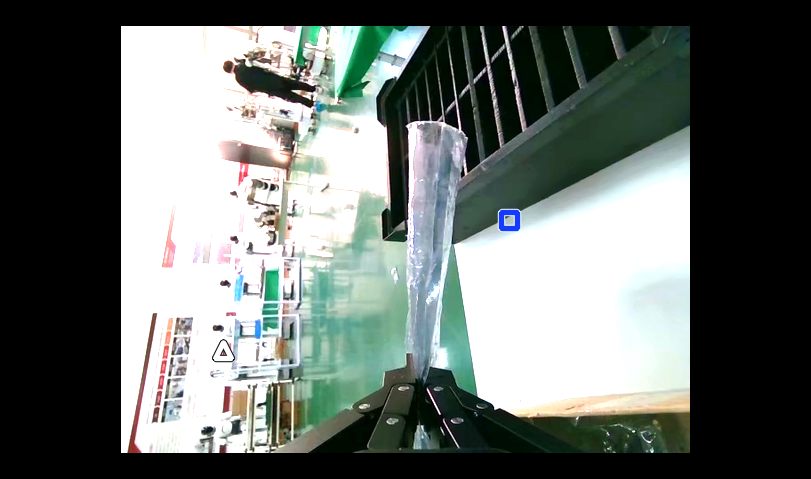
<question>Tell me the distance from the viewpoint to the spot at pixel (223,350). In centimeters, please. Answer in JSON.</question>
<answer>{"answer_cm": 613.9}</answer>
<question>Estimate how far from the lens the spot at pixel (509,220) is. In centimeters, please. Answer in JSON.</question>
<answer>{"answer_cm": 59.0}</answer>
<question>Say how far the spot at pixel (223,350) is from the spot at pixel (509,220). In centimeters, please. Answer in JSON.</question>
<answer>{"answer_cm": 679.6}</answer>
